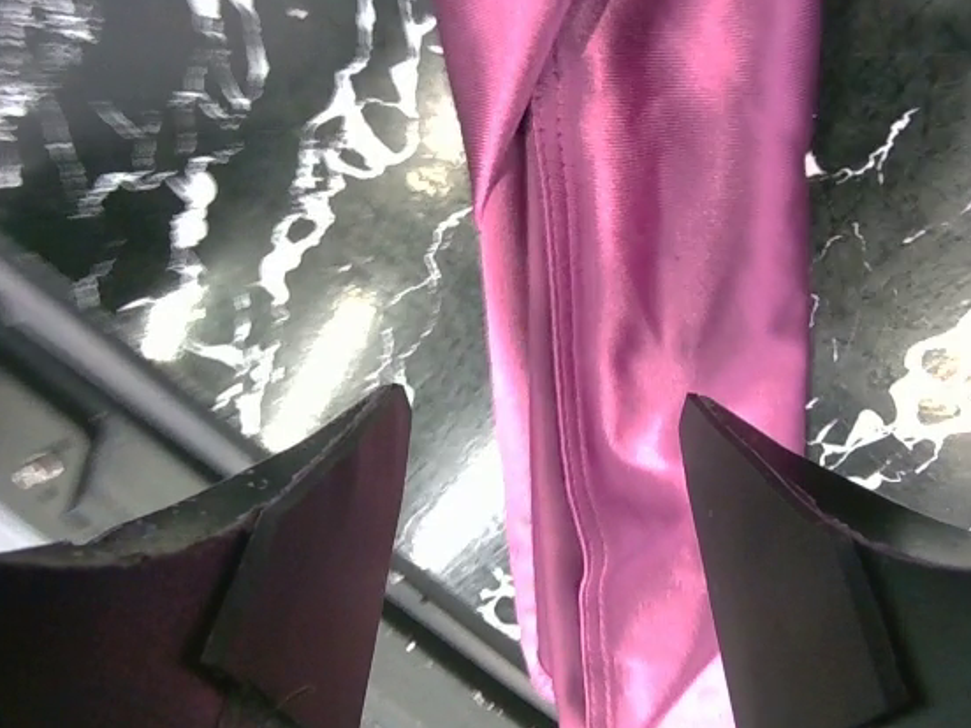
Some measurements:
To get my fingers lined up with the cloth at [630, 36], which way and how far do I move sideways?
2 cm to the right.
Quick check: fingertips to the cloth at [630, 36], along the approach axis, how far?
6 cm.
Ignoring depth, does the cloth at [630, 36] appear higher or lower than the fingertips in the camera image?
Higher.
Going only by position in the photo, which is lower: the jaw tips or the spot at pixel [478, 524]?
The spot at pixel [478, 524].
